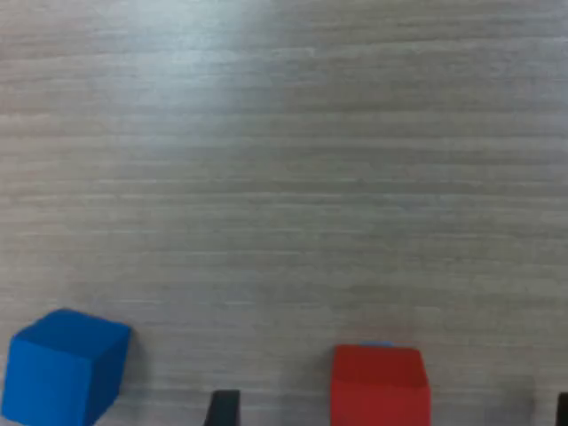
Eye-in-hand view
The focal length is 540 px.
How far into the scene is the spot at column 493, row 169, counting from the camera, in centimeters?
around 15.3 centimeters
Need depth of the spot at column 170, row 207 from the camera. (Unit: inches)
around 6.6 inches
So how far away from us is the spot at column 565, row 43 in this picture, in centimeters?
around 14.6 centimeters
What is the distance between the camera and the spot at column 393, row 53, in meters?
around 0.153 meters
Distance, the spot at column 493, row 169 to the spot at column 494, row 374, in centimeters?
around 6.0 centimeters
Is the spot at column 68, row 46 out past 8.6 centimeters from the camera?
yes
